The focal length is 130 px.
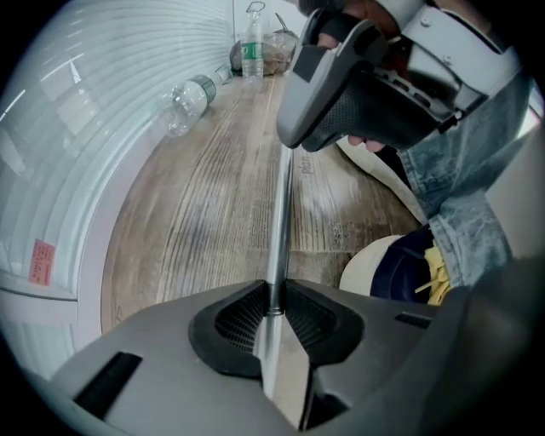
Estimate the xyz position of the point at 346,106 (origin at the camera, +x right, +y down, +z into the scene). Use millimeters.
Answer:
(51, -78, 66)

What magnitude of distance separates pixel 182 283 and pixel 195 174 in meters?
0.146

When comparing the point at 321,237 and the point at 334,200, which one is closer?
the point at 321,237

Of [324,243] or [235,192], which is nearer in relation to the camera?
[324,243]

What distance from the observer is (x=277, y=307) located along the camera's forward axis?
0.101 meters

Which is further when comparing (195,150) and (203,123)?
(203,123)

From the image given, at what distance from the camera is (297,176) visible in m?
0.172

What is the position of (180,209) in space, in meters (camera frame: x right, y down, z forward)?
(-0.118, -0.010, 0.144)

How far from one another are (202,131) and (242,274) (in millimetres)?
275

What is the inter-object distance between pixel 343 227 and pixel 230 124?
0.912 feet

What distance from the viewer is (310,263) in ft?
0.416

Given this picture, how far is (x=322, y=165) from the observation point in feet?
0.605

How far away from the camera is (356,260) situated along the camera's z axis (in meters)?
0.116

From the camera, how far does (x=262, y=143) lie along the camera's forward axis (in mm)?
198

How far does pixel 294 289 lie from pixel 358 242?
101 mm

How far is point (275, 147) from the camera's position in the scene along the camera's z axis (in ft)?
0.640

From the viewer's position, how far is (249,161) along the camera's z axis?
18.0 cm
